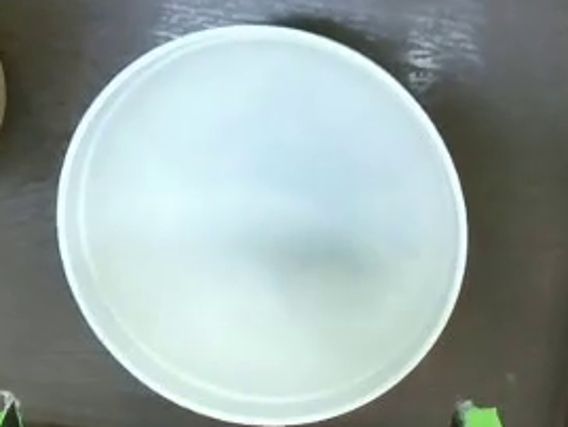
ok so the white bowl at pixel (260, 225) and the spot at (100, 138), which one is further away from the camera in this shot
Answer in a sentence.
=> The white bowl at pixel (260, 225) sits farther back.
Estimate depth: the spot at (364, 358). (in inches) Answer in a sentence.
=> The spot at (364, 358) sits about 9 in away.
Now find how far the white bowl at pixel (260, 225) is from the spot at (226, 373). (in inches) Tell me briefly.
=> 2 in
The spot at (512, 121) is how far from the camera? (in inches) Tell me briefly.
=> Somewhere near 9 in.
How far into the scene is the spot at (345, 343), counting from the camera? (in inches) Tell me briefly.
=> 10 in, roughly.
